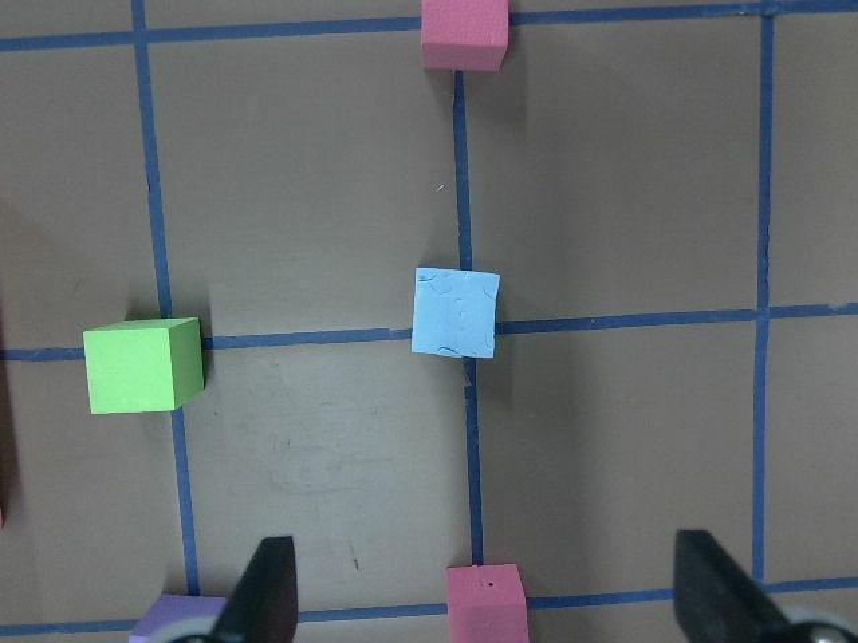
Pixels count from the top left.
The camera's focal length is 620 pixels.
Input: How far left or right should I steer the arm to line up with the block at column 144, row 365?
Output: Left by 21.8 centimetres
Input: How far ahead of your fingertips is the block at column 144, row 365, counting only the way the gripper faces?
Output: 27.7 centimetres
